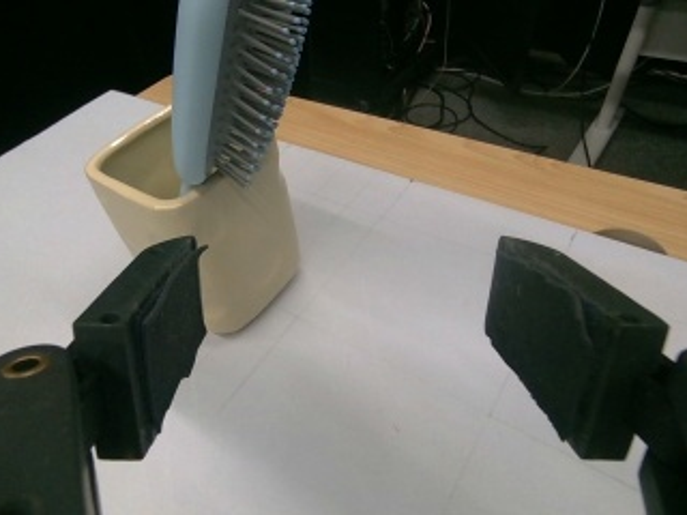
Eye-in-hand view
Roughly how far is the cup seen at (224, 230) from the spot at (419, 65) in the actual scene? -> 169 centimetres
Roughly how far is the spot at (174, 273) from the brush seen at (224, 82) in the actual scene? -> 10 centimetres
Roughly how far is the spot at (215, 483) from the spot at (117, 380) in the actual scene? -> 18 centimetres
